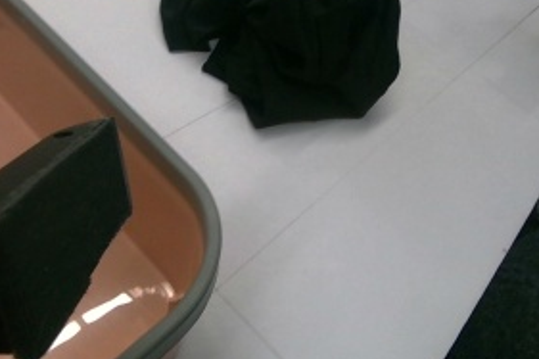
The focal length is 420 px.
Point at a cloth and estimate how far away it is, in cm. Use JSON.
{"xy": [296, 27], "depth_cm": 24.7}
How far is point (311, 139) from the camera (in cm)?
28.0
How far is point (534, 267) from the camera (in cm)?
28.4
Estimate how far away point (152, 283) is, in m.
0.198
